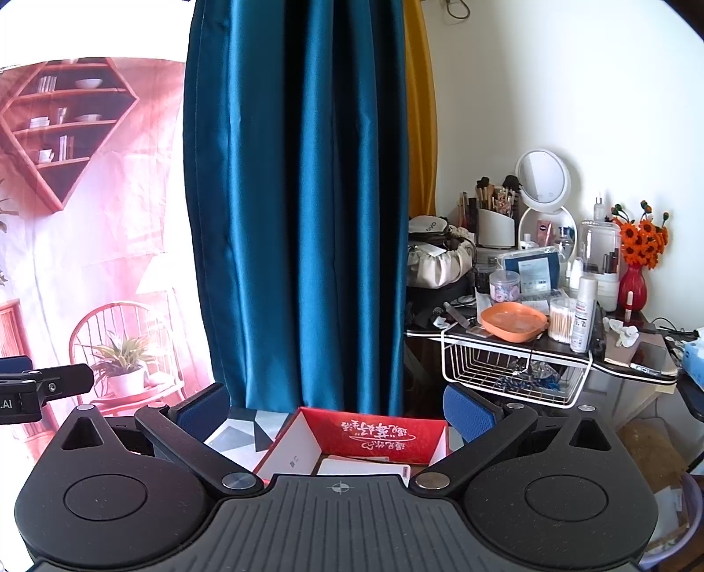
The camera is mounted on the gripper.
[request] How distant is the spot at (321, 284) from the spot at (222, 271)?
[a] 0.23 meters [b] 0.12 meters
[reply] [a]
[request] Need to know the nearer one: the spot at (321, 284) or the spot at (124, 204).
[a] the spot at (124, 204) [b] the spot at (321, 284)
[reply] [b]
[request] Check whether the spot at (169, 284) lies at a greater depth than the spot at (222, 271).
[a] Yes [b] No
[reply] [a]
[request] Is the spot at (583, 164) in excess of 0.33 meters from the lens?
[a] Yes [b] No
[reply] [a]
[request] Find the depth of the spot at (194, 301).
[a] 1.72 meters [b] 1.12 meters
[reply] [b]
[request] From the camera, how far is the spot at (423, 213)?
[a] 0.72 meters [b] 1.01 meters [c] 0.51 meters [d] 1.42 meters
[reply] [b]
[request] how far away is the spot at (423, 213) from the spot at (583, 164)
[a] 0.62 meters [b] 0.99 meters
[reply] [a]
